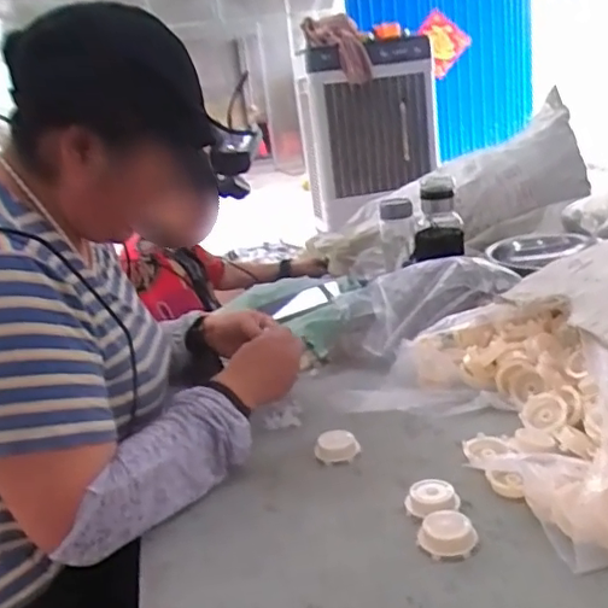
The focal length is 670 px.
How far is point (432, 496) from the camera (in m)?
0.68
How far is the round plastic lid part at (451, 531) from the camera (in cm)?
63.9
